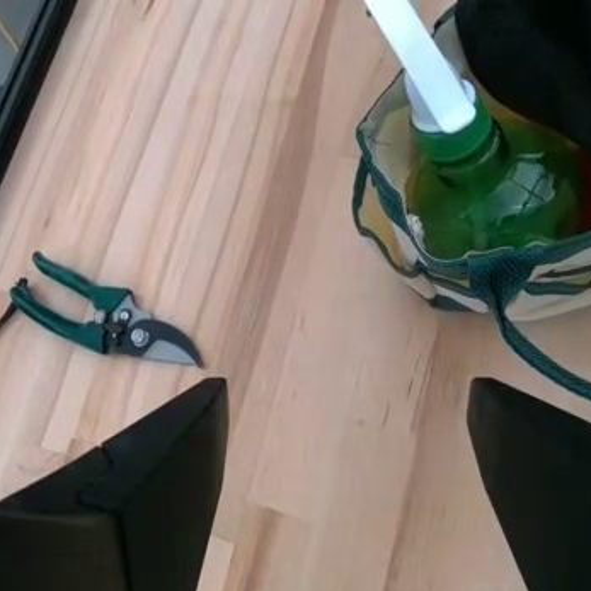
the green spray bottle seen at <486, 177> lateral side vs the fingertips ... Right.
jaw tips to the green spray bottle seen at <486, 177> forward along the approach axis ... 6.1 in.
